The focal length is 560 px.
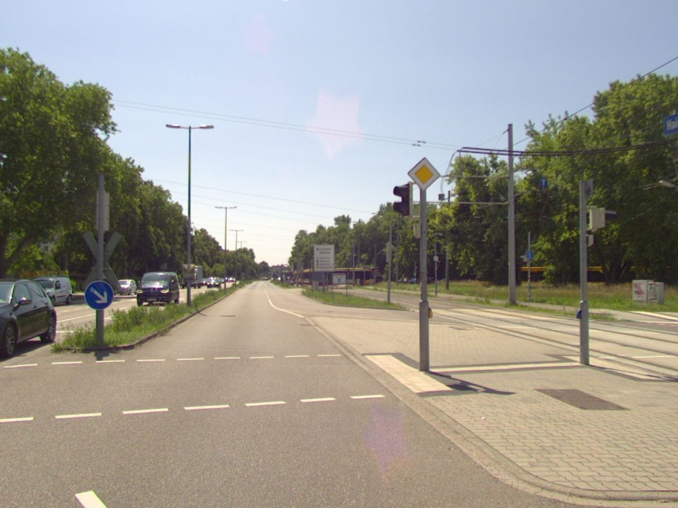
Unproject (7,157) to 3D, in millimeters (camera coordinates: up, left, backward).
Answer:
(6725, 23683, -38425)

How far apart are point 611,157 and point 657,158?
3782mm

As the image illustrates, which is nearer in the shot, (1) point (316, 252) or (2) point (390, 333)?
(2) point (390, 333)

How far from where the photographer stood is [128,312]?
15.7 m

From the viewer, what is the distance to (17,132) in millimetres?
37261

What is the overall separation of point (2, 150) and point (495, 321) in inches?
1371

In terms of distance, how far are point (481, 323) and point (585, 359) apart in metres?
10.0

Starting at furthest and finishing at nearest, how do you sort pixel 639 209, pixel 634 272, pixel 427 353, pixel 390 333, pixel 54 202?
pixel 634 272
pixel 639 209
pixel 54 202
pixel 390 333
pixel 427 353

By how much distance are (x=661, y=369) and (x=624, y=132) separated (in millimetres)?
43288

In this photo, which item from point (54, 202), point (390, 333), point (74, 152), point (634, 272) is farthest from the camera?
point (634, 272)

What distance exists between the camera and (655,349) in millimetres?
14213

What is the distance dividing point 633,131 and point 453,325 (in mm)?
35765

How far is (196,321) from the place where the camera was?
65.4ft

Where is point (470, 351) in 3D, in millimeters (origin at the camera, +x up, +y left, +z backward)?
(-2044, -2825, -12457)

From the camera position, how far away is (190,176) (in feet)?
88.4

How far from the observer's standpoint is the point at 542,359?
1151cm

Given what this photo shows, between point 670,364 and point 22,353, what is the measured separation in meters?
12.5

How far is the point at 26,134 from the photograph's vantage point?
3926cm

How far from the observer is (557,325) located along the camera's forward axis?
21030 mm

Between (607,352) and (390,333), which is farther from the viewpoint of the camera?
(390,333)

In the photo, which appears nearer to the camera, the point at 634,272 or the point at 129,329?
the point at 129,329

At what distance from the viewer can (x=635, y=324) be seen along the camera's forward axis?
70.2 feet

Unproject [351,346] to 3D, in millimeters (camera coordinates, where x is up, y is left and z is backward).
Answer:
(-2029, -249, -12685)
